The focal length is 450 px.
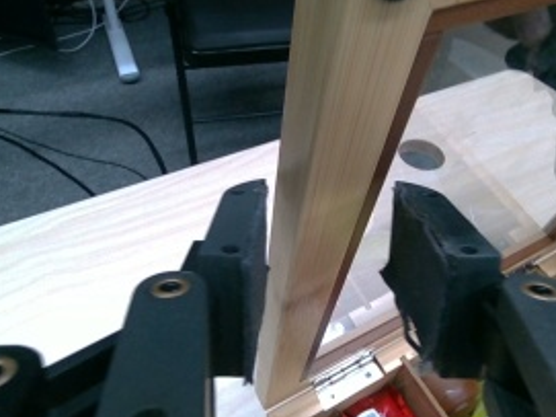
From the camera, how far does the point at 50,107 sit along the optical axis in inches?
59.50

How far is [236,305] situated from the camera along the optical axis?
3.11 inches

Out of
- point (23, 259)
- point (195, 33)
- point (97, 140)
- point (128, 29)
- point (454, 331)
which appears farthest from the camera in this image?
point (128, 29)

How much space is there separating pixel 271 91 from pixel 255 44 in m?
0.585

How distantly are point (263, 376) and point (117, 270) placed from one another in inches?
8.08

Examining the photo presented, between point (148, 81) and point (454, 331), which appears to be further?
point (148, 81)

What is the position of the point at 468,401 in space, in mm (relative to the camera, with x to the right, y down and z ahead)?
(111, 113, 257)

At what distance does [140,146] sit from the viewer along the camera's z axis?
4.612 feet

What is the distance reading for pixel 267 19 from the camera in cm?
110.7

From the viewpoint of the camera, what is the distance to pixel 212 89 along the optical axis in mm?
1633

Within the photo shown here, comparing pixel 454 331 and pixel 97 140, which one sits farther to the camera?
pixel 97 140

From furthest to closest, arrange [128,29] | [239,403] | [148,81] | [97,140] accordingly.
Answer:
1. [128,29]
2. [148,81]
3. [97,140]
4. [239,403]

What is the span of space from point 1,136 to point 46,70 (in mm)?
377

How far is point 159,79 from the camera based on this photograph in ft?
5.413

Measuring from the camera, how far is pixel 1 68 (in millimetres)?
1656

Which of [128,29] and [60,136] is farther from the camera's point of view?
[128,29]

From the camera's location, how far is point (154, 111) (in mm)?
1522

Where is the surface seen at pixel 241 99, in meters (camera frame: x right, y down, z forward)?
(-0.132, -0.392, 1.600)

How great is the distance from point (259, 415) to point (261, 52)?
938 millimetres

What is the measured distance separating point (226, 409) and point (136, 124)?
1.317 meters

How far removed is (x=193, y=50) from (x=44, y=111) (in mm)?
735

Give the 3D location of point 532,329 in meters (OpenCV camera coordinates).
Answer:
(0.035, 0.017, 0.060)

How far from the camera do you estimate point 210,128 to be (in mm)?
1477
